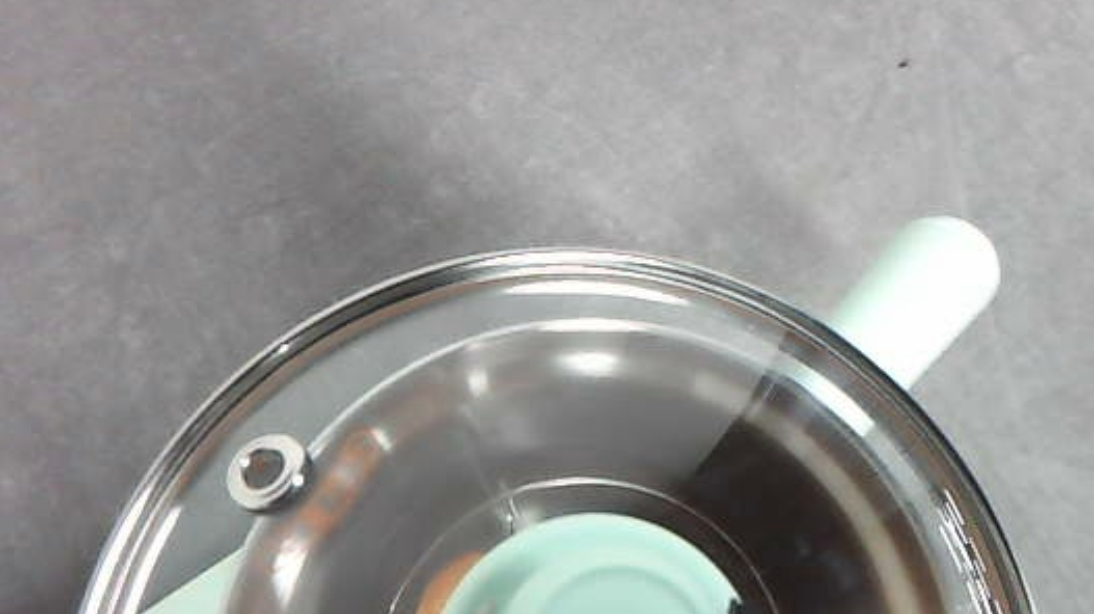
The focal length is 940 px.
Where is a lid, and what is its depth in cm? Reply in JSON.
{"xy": [482, 407], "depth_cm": 17.5}
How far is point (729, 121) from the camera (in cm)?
41.1
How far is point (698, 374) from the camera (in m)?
0.177
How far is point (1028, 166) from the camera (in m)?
0.416
